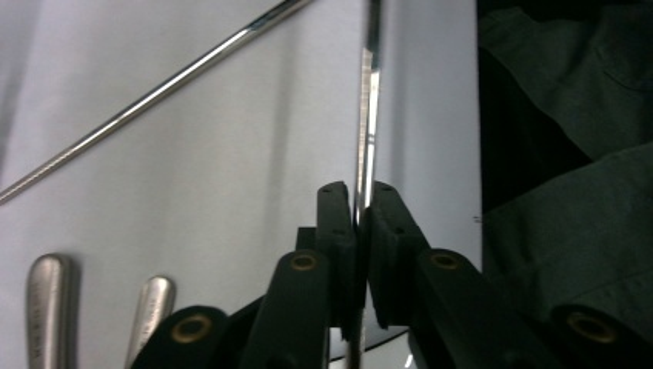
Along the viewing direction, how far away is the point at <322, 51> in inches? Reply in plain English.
In this image, the depth of the point at <322, 51> is roughly 6.4 inches.

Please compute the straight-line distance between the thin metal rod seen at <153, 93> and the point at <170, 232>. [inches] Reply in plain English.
The 3D distance between the thin metal rod seen at <153, 93> and the point at <170, 232> comes to 2.7 inches.

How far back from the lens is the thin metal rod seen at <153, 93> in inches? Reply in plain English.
Relative to the camera, the thin metal rod seen at <153, 93> sits at a depth of 6.2 inches.

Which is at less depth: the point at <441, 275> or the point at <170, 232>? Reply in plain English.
Between the point at <441, 275> and the point at <170, 232>, the lens is nearest to the point at <441, 275>.

